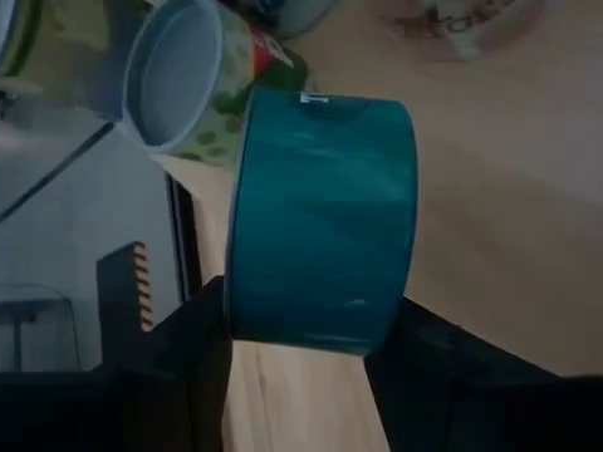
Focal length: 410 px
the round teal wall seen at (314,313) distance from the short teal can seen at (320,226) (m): 0.018
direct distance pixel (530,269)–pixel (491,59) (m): 0.066
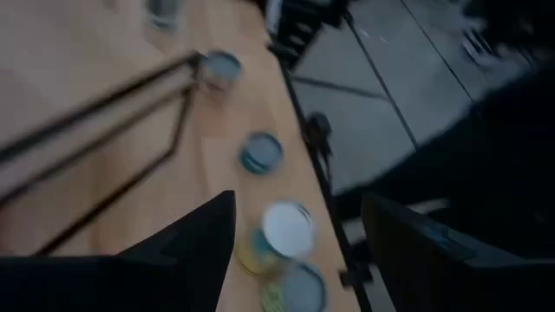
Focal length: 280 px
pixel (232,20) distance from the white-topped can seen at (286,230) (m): 0.521
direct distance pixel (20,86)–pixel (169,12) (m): 0.358
